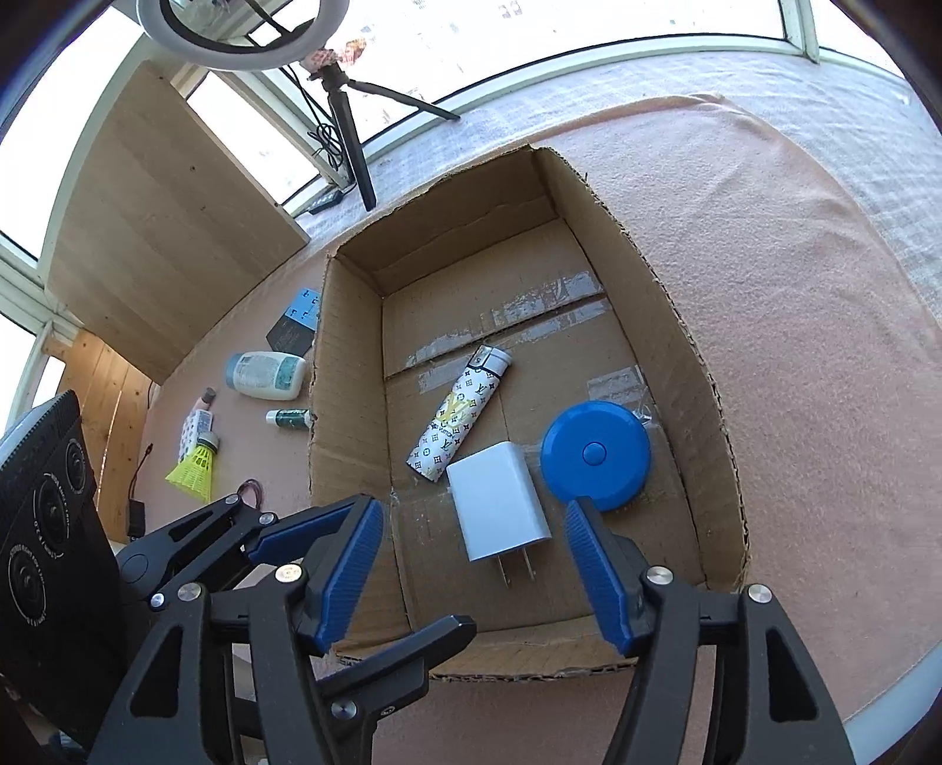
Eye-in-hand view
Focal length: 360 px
### camera-relative depth of the yellow shuttlecock versus the white charger plug: farther or closer?
farther

### Which side of the yellow shuttlecock is the patterned lighter on in the image, left or right?
right

### quick depth q: does the yellow shuttlecock need to go farther from the cam or closer to the cam to get to the blue round tape measure?
closer

### Where the white charger plug is the reference, is the yellow shuttlecock right or left of it in the photo?
left

### Is the yellow shuttlecock down or up from the open cardboard box located at (647, 329), going by the image?
down

### Is the patterned lighter found to the left or right of the open cardboard box located at (647, 329) in this wrist-cam image?
left

